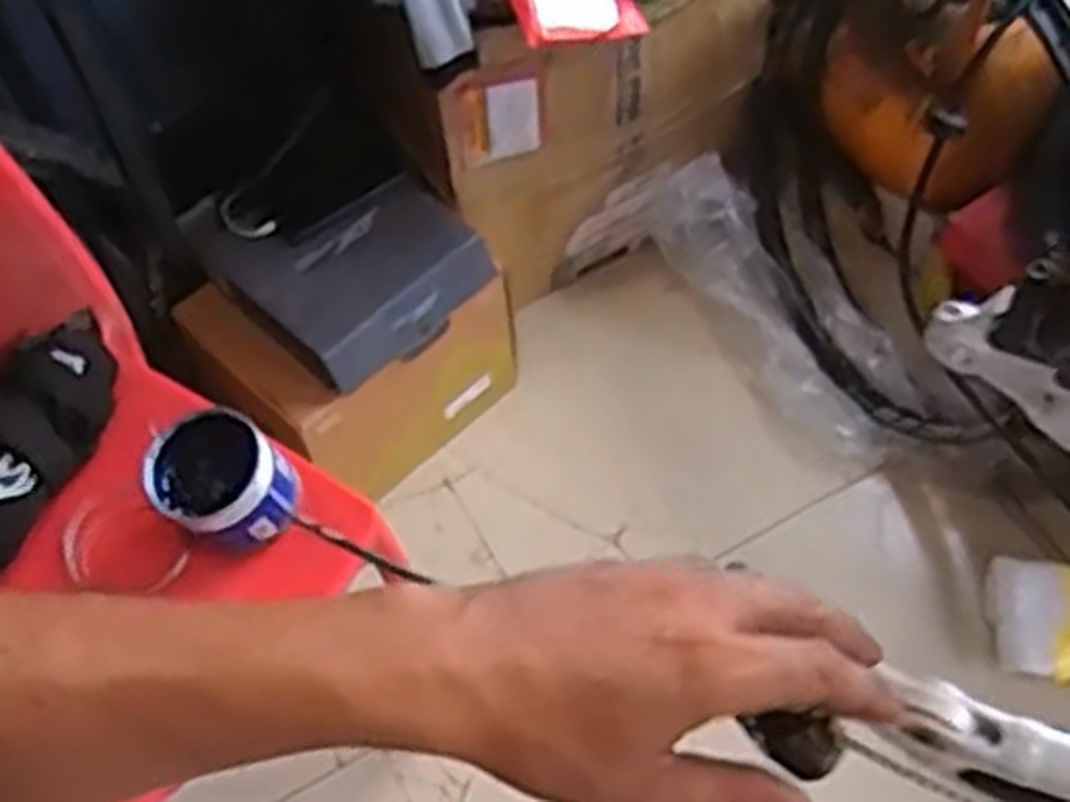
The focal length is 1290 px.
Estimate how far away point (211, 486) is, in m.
1.026
